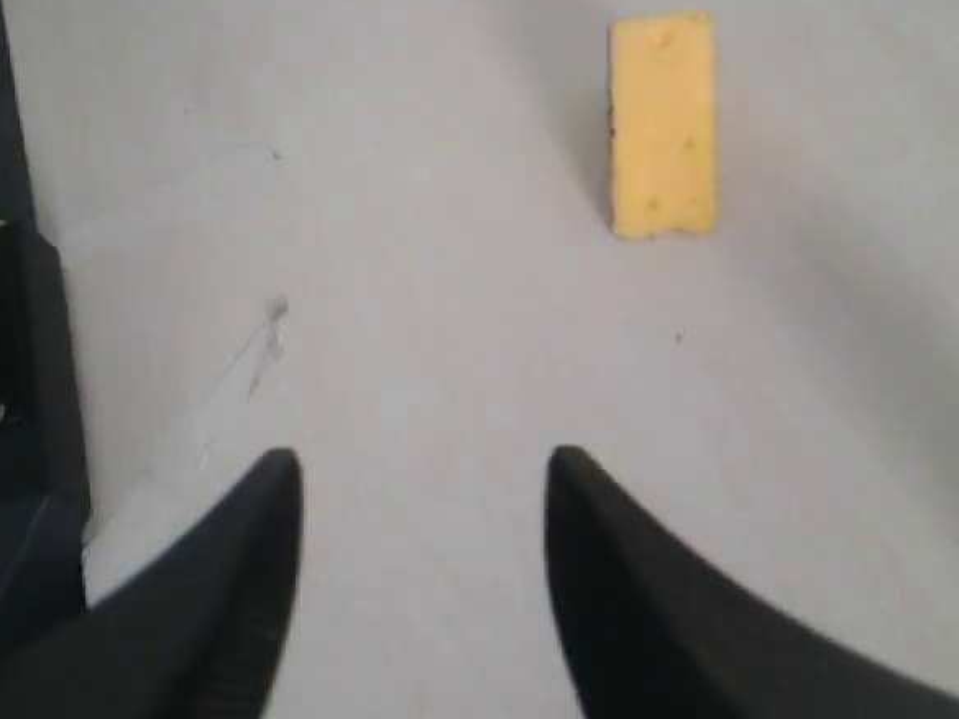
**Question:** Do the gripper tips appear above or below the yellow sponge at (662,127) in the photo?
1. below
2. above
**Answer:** 1

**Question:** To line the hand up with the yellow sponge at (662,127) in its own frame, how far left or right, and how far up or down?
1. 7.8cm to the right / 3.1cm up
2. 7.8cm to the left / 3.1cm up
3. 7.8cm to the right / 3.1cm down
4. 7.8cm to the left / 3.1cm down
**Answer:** 1

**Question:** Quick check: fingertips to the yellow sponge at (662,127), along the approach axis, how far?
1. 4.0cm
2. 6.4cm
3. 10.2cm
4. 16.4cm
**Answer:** 4

